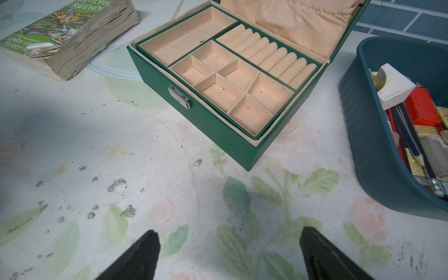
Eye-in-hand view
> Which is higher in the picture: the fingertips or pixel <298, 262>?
The fingertips
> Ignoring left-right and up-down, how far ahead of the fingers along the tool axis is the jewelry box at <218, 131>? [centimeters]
Roughly 11.9 centimeters
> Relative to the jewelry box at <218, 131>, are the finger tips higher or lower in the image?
Lower
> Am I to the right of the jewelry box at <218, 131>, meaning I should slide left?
Yes
